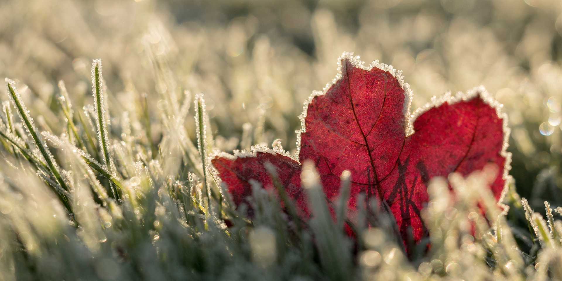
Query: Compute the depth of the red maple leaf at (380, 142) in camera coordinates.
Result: 8.4 cm
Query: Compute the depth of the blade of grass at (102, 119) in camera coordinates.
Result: 8.5 cm
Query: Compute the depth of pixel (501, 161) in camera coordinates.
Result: 7.7 cm
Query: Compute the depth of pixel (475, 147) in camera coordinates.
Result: 7.8 cm
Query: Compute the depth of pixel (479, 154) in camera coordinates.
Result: 7.8 cm
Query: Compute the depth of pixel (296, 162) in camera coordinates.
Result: 8.3 cm
